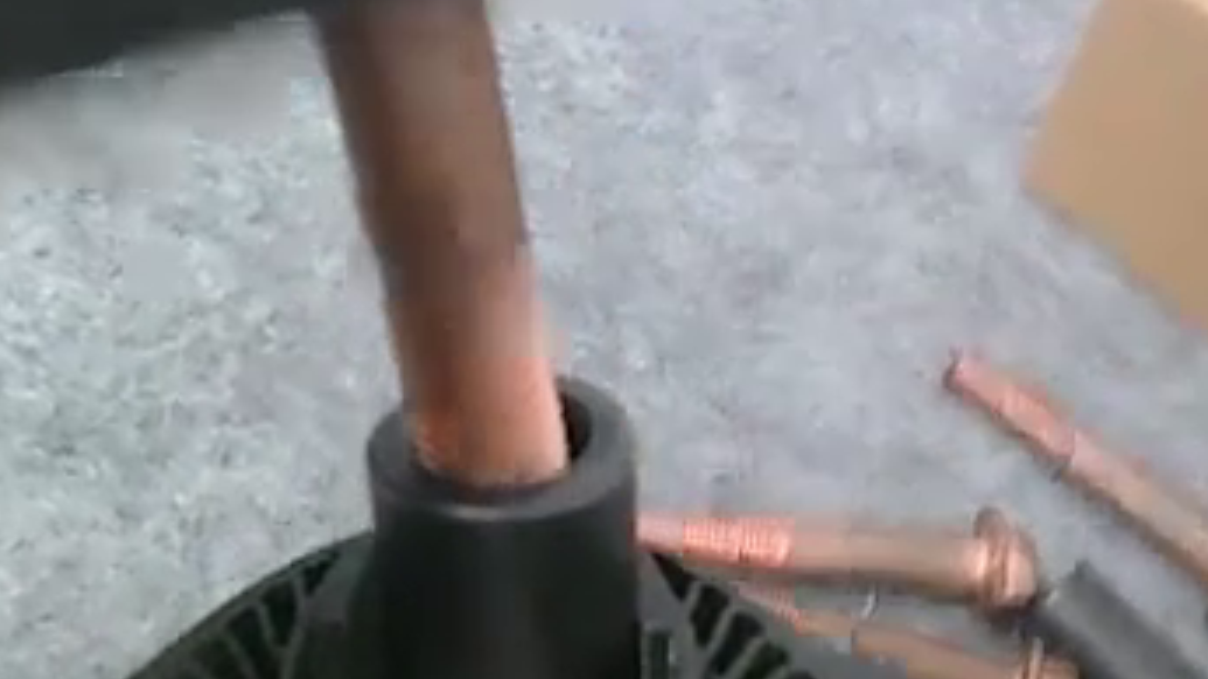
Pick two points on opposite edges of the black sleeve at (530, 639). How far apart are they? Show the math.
Real span ~ 2.0 cm
Opposite edges: (385, 650), (643, 632)
Span in the image = sqrt((643 - 385)**2 + (650 - 632)**2) = 259 px
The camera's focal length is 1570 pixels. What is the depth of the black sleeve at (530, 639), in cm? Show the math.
Depth = focal length * real span / span in the image = 1570 * 2.0 / 259 = 12.1 cm
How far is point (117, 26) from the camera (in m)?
0.098
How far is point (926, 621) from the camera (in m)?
0.288
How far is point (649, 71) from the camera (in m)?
0.363
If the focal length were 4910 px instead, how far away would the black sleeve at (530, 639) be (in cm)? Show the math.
Depth = focal length * real span / span in the image = 4910 * 2.0 / 259 = 37.9 cm
